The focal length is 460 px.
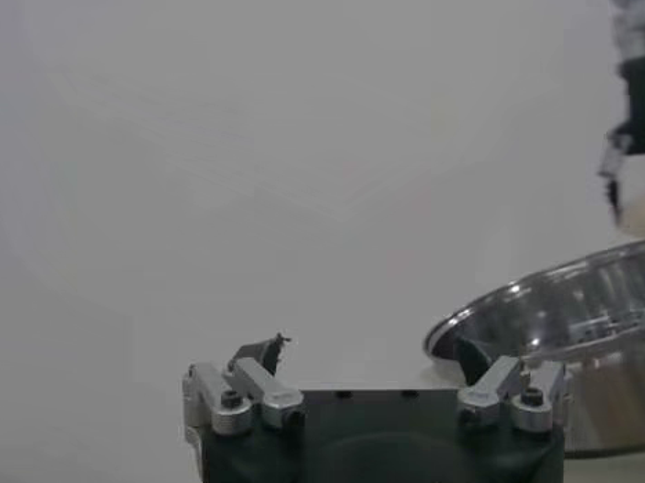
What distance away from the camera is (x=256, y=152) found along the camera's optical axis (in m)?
0.701

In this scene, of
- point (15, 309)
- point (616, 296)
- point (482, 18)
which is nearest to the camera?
point (616, 296)

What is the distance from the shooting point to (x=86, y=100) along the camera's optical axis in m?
0.668

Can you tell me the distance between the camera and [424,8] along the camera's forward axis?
29.52 inches

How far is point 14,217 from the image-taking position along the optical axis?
0.654m

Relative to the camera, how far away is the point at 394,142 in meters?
0.734

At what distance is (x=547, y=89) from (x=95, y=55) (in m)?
0.730

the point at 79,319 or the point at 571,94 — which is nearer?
the point at 79,319

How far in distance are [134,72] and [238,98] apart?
151 millimetres

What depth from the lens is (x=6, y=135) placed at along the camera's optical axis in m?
0.654

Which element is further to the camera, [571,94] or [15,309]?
[571,94]

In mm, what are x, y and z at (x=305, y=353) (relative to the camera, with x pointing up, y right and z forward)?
(-173, -24, 701)

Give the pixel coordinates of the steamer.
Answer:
[620,330]

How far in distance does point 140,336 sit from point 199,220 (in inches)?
7.45

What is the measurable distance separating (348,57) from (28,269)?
0.570 metres

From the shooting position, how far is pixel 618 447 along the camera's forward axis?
267 millimetres

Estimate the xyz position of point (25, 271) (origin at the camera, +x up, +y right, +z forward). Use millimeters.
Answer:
(-42, -417, 656)

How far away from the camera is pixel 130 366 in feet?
2.196
